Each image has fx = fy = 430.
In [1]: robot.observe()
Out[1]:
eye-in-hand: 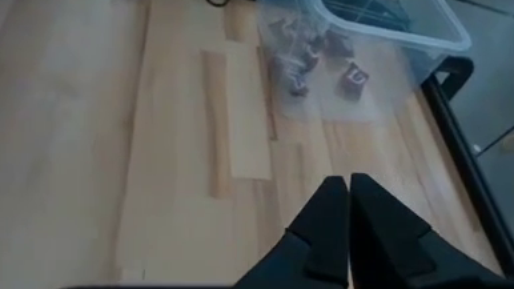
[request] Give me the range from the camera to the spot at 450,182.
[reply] 20.0 inches.
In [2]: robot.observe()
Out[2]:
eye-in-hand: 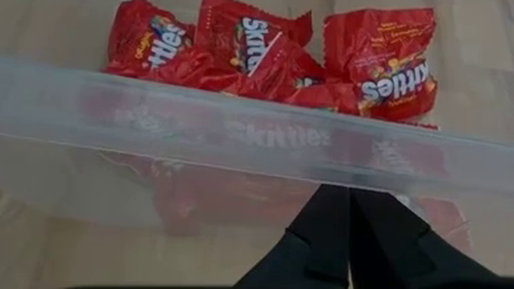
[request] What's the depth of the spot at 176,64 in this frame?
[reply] Approximately 9.2 inches.
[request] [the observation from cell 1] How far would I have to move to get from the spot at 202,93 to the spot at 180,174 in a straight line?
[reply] My estimate is 4.2 inches.
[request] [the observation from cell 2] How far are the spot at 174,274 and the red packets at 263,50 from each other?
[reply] Around 5.0 inches, point to point.
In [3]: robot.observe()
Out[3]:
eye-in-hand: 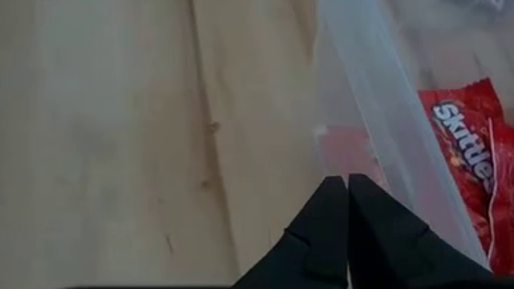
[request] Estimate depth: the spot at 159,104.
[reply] Looks like 9.9 inches.
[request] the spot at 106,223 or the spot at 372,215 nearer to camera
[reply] The spot at 372,215 is the nearer one.
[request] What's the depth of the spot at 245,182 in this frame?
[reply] It's about 9.4 inches away.
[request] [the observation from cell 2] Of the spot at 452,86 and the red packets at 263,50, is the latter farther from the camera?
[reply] No.
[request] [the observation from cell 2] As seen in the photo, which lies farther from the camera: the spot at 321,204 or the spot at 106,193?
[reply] The spot at 106,193, it's more distant.
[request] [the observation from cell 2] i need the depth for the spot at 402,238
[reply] Around 2.7 inches.
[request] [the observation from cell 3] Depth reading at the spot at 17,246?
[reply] It's about 8.6 inches away.
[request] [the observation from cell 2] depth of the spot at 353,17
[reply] Depth: 9.2 inches.
